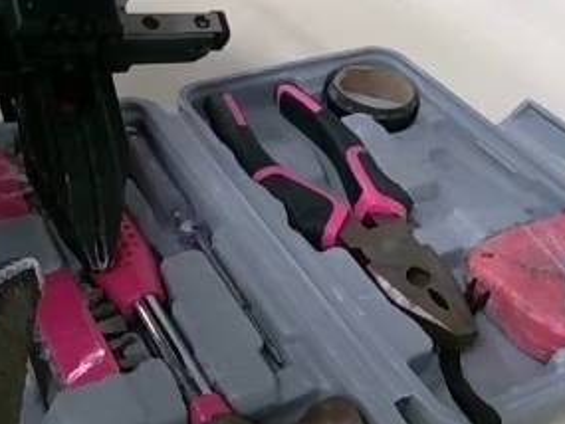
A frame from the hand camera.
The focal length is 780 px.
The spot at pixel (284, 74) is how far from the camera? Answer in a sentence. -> Relative to the camera, the spot at pixel (284, 74) sits at a depth of 0.354 m.
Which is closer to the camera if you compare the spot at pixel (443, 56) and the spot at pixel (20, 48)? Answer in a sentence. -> Of the two, the spot at pixel (443, 56) and the spot at pixel (20, 48), the one nearest the camera is the spot at pixel (20, 48).
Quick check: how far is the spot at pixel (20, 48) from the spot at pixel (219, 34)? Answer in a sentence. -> A string stretched from the spot at pixel (20, 48) to the spot at pixel (219, 34) would measure 0.070 m.
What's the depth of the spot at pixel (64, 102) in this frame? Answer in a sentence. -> The spot at pixel (64, 102) appears at a camera distance of 0.257 m.
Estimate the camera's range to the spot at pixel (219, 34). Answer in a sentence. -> The estimated depth of the spot at pixel (219, 34) from the camera is 0.278 m.
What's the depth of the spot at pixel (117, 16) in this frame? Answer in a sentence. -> The range from the camera to the spot at pixel (117, 16) is 0.253 m.
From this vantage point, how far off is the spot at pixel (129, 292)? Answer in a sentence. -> In camera coordinates, the spot at pixel (129, 292) has a depth of 0.249 m.
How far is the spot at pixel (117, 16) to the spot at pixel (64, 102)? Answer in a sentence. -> A string stretched from the spot at pixel (117, 16) to the spot at pixel (64, 102) would measure 0.033 m.
